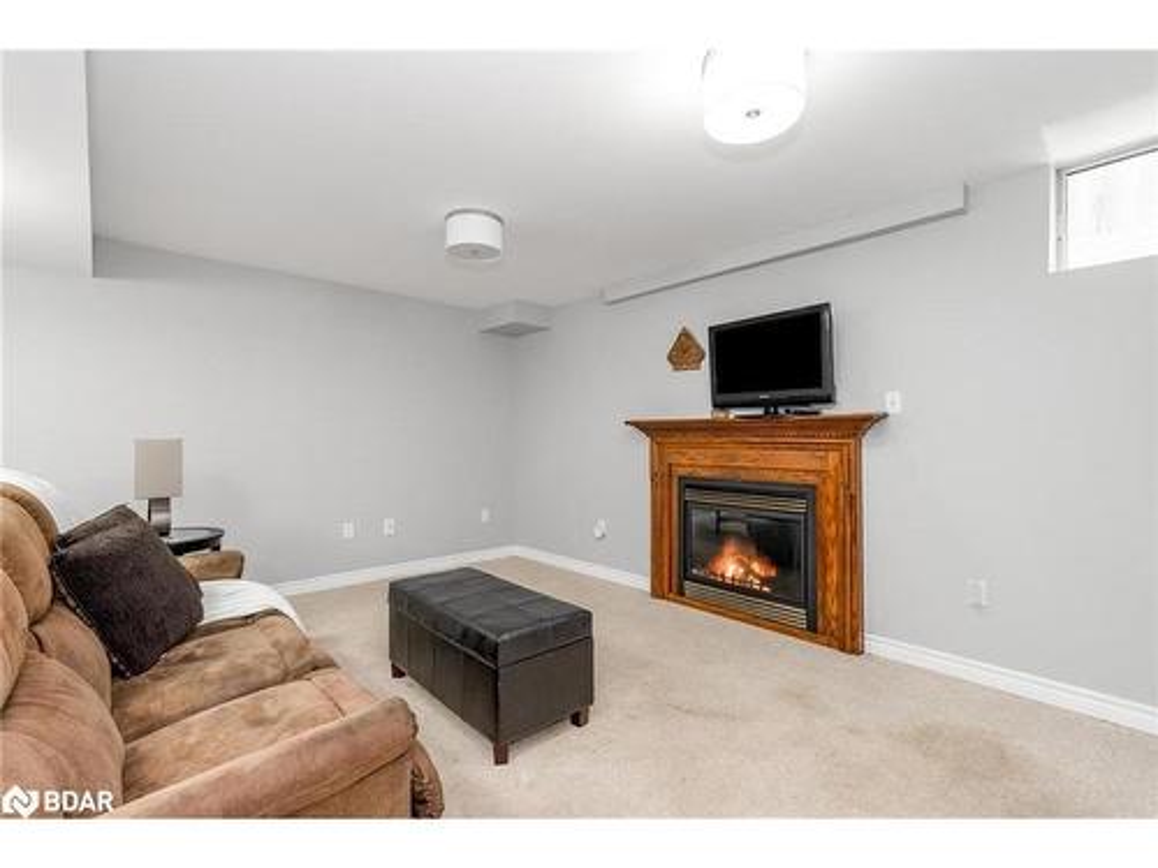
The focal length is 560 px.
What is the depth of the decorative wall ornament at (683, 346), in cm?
391.4
